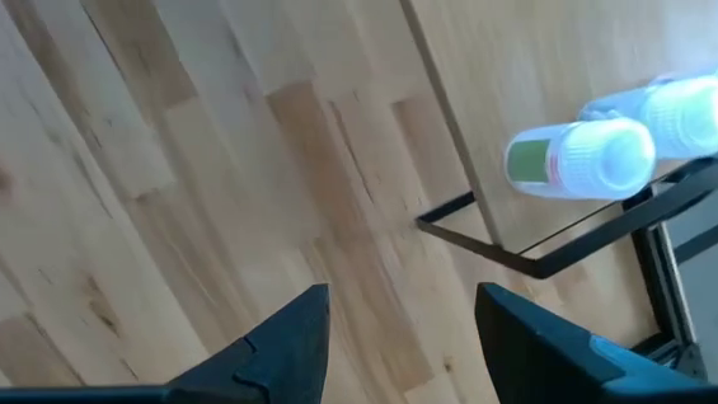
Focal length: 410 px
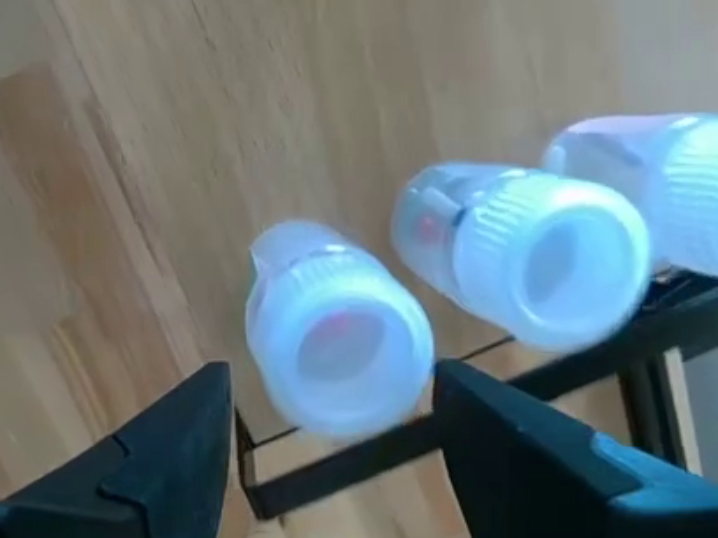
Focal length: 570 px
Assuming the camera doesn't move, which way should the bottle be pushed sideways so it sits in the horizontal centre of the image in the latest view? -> left
